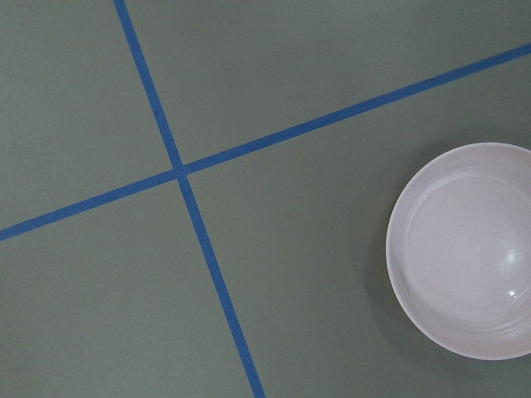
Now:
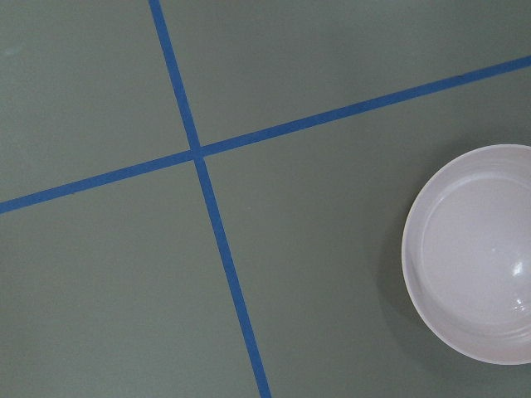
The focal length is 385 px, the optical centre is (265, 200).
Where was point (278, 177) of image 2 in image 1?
[261, 189]
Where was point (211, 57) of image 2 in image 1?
[187, 77]
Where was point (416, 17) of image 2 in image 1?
[386, 23]
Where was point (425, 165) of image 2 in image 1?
[405, 167]
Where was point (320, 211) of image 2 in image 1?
[305, 220]
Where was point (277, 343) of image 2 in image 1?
[271, 354]
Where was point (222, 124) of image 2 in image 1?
[203, 142]
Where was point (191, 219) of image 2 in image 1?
[178, 237]
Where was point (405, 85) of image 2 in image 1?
[379, 91]
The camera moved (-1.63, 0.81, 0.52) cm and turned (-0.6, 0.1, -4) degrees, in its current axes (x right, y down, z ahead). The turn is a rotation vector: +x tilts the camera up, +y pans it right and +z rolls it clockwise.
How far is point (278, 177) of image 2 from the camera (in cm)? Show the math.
In image 1: (261, 189)
Lens distortion: small
With the camera's turn undone = (261, 189) rotated by (0.6, -0.1, 4) degrees = (261, 185)
Shift in x = 261 - 278 = -17 px
Pixels from centre = 261 - 265 = -4 px
Depth = (focal length · move right - pixels from centre · move ahead) / shift = (385 · (-1.63) - (-4) · 0.52) / (-17) = (-627.55 - (-2.08)) / (-17) = -625.47 / (-17) = 36.8 cm
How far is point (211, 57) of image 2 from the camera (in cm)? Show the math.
In image 1: (187, 77)
Lens distortion: small
With the camera's turn undone = (187, 77) rotated by (0.6, -0.1, 4) degrees = (195, 67)
Shift in x = 195 - 211 = -16 px
Pixels from centre = 195 - 265 = -70 px
Depth = (focal length · move right - pixels from centre · move ahead) / shift = (385 · (-1.63) - (-70) · 0.52) / (-16) = (-627.55 - (-36.4)) / (-16) = -591.15 / (-16) = 36.9 cm
